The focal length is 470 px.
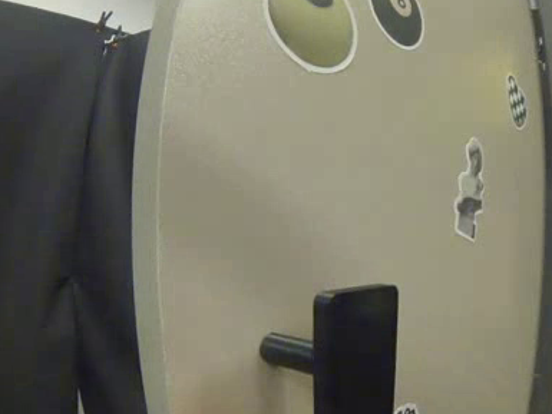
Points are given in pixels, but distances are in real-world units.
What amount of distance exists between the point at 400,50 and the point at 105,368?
2.730 ft

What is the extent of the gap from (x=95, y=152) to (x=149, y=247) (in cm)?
83.4

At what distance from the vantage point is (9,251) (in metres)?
0.773

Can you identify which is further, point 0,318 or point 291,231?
point 0,318

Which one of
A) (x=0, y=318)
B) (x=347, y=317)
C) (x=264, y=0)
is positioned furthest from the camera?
(x=0, y=318)

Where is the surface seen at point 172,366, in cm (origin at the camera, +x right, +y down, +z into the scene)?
(-2.6, 4.2, 10.3)

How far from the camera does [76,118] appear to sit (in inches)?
34.80

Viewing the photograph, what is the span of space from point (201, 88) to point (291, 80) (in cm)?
3.3

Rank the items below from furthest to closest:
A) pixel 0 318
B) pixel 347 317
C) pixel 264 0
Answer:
pixel 0 318 > pixel 264 0 > pixel 347 317

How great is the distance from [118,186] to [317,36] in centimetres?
74.7

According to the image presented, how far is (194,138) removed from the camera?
113 millimetres

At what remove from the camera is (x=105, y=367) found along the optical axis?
79.0 centimetres

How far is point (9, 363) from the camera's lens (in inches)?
29.22

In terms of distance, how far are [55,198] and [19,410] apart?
481mm

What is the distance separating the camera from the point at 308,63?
143mm

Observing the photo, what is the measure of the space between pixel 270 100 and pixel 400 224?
75 millimetres

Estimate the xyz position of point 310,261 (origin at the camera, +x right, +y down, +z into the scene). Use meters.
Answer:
(0.010, 0.019, 0.137)

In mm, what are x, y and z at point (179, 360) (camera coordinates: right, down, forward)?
(-25, 41, 105)

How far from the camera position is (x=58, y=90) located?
0.854m

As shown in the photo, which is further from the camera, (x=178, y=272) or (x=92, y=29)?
(x=92, y=29)

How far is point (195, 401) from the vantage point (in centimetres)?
10.5

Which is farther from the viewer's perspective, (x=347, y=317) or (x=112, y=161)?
(x=112, y=161)

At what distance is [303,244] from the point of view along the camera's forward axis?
0.444 ft
